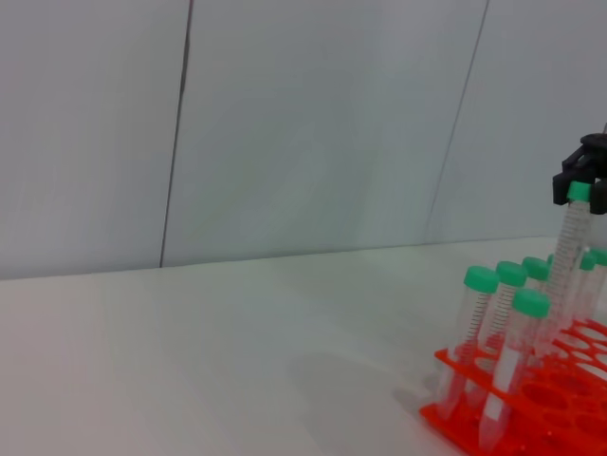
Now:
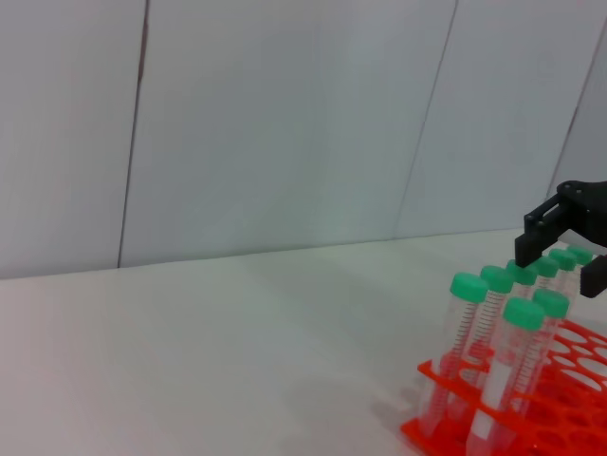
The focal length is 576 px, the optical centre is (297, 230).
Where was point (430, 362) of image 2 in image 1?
[446, 350]
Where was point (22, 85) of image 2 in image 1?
[79, 97]
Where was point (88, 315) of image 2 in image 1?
[135, 306]
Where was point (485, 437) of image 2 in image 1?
[496, 418]
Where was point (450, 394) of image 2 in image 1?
[468, 382]
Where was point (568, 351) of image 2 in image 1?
[588, 347]
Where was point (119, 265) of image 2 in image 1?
[161, 265]
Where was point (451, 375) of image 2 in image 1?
[466, 362]
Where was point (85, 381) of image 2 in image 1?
[133, 361]
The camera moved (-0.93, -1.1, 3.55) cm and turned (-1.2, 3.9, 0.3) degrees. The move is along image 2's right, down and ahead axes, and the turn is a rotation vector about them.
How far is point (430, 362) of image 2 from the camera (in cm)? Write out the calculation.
Same point in image 1: (446, 350)
Lens distortion: small
With the camera's turn undone = (446, 350) rotated by (1.2, -3.9, -0.3) degrees = (405, 335)
Parallax in y = 335 - 362 = -27 px
Pixels from centre = 335 - 230 = 105 px
Depth = (focal length · move down - pixels from centre · move ahead) / parallax = (576 · (-1.1) - 105 · 3.55) / (-27) = (-633.6 - 372.75) / (-27) = -1006.35 / (-27) = 37.3 cm
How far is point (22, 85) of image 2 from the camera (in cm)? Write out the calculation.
Same point in image 1: (79, 97)
Lens distortion: small
With the camera's turn undone = (79, 97) rotated by (1.2, -3.9, -0.3) degrees = (31, 81)
Parallax in x = 31 - 22 = 9 px, too small to triangulate
Estimated depth ≈ 44.1 cm
